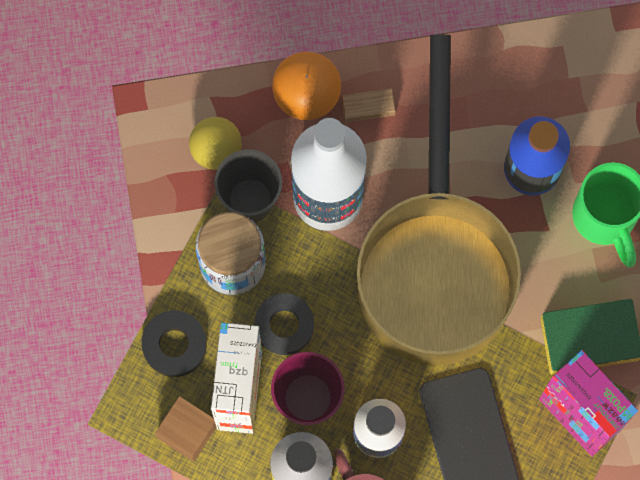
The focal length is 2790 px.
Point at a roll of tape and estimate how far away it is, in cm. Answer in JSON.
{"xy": [162, 328], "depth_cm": 295.9}
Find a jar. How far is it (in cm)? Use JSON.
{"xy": [231, 253], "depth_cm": 287.2}
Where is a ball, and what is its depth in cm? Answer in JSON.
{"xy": [214, 141], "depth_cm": 295.9}
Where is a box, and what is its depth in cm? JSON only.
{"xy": [237, 377], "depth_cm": 278.9}
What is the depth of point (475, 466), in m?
2.942
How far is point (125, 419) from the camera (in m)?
2.960
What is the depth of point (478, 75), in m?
3.032
